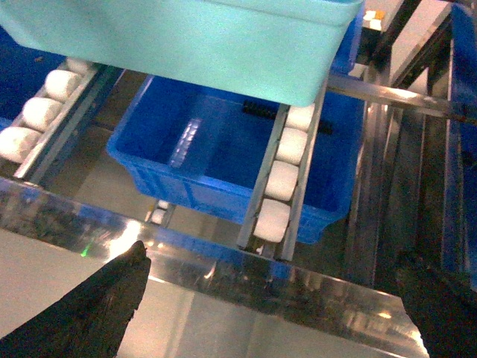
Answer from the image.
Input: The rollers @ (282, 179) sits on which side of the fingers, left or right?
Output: The rollers @ (282, 179) is positioned to the gripper's right.
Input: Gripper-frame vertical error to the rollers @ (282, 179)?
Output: The TCP, moving up or down in gripper coordinates to center on the rollers @ (282, 179), needs to go 48 millimetres down.
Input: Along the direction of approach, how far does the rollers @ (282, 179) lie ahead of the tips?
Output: Counting only the direction the gripper points, the rollers @ (282, 179) is ahead of the jaw tips by 135 millimetres.
